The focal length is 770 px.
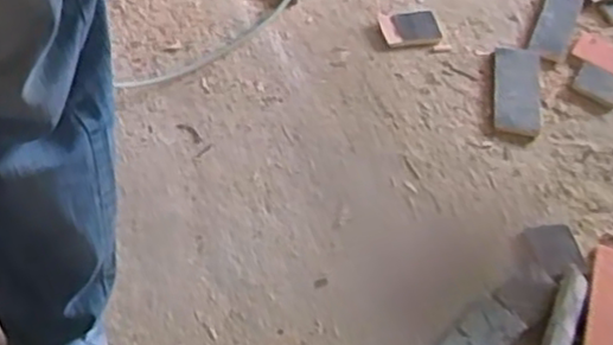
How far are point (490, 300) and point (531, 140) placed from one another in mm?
305

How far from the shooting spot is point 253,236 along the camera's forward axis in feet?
3.56

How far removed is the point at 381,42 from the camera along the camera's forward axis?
133.3 centimetres

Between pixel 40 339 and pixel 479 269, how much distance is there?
1.942 feet

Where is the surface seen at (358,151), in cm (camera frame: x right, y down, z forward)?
(7.8, -3.4, 120.3)

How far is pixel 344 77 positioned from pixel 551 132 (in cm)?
34.2

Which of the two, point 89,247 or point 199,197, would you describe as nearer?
point 89,247

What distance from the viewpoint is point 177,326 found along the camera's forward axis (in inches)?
39.42

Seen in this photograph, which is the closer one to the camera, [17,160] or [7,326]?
[17,160]

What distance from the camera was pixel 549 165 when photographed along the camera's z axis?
123.9 centimetres

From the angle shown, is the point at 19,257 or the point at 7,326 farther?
the point at 7,326

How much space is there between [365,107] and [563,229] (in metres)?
0.34

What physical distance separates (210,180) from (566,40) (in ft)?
2.22

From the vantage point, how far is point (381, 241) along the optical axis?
3.654ft

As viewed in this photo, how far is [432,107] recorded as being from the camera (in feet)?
4.17

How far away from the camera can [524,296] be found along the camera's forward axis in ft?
3.51

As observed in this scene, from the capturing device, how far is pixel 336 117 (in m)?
1.24

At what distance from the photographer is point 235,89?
1.23m

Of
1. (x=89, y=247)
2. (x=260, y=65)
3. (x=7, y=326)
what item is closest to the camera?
(x=89, y=247)

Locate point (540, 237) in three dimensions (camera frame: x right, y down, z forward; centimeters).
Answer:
(32.8, 9.0, 113.5)

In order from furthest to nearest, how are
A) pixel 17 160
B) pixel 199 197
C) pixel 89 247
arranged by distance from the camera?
pixel 199 197
pixel 89 247
pixel 17 160

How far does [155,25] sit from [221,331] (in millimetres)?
566

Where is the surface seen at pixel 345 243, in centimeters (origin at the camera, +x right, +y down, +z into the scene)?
(5.3, 10.0, 111.5)
